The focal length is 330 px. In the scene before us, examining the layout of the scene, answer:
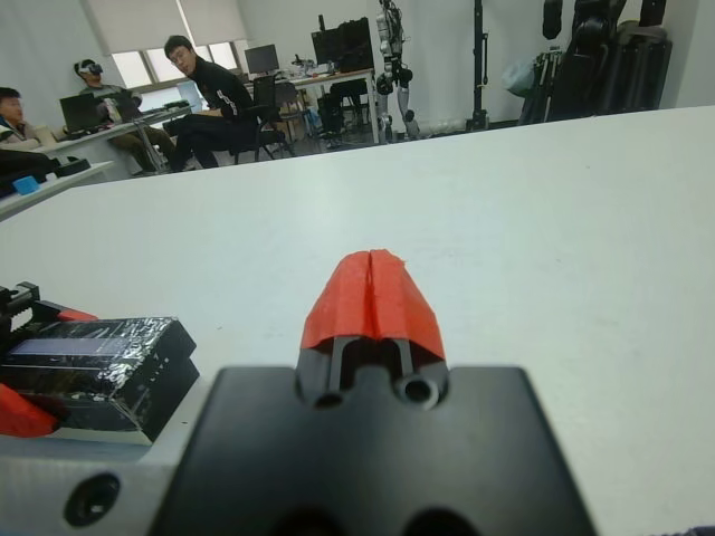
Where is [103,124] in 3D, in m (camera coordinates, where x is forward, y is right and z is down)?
(2.627, -2.122, -1.319)

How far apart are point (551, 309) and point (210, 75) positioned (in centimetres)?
284.6

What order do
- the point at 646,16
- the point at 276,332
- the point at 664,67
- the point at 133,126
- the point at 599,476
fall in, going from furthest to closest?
1. the point at 133,126
2. the point at 664,67
3. the point at 646,16
4. the point at 276,332
5. the point at 599,476

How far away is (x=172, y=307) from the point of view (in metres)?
0.269

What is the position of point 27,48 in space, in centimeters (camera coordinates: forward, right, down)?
(244.8, -267.7, -189.0)

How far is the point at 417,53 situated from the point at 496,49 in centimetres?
61.0

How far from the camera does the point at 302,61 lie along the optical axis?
318.4 cm

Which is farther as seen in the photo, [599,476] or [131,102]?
[131,102]

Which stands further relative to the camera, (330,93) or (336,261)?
(330,93)

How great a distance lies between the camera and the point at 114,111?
8.698ft

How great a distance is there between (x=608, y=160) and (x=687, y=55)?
2.149 m

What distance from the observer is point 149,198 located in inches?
22.64

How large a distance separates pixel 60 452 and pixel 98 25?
4.423 metres

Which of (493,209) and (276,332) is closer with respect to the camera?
(276,332)

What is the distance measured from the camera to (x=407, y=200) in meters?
0.379

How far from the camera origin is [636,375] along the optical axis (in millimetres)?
155

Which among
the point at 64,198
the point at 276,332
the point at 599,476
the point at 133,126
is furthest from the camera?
the point at 133,126

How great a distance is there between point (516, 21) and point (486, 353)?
10.319 ft

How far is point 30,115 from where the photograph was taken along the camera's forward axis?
251.6 centimetres

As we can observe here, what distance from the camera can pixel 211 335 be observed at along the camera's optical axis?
231mm

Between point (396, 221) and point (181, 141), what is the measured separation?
2840 millimetres

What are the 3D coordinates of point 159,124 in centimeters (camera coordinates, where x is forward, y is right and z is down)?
(288.1, -182.1, -143.4)

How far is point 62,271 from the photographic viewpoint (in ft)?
1.202
